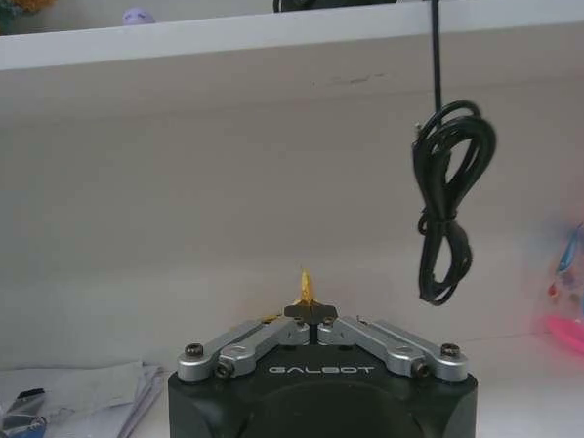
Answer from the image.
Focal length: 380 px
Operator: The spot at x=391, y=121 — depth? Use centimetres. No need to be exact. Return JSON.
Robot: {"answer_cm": 45}
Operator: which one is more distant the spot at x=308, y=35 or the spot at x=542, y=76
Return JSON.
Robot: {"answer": "spot at x=542, y=76"}
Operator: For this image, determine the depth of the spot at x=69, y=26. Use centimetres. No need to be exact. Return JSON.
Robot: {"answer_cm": 43}
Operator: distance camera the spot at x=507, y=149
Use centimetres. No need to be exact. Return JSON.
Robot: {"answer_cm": 46}
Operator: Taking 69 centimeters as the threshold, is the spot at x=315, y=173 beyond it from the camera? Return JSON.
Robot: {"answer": false}
